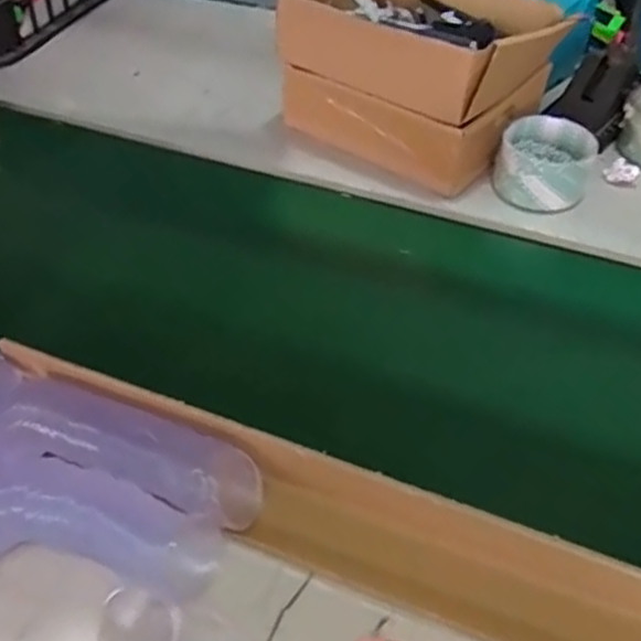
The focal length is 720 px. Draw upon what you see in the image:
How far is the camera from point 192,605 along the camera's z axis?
16.32 inches

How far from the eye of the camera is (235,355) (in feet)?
2.264

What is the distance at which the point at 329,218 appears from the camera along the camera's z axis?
67.3 centimetres

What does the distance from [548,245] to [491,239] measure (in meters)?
0.050

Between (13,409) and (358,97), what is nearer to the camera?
(13,409)

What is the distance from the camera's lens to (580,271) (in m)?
0.628

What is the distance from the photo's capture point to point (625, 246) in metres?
0.653

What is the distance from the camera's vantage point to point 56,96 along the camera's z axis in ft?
2.598

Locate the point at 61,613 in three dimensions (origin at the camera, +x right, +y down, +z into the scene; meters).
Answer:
(-0.148, 0.167, 0.410)

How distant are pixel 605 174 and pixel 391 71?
0.239 meters

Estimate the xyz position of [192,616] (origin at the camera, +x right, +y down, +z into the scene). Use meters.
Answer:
(-0.073, 0.168, 0.411)

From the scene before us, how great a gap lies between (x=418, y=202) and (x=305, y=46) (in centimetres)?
18.3

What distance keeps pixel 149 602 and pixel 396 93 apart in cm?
45.9

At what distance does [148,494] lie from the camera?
0.434m

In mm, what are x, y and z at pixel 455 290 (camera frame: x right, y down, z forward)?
(121, -27, 654)

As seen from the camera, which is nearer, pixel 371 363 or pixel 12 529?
pixel 12 529

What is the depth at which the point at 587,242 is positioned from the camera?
65.5 cm

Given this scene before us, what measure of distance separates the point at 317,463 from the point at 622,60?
0.567m

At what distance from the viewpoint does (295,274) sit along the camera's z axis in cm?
67.9

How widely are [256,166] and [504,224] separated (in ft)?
0.836
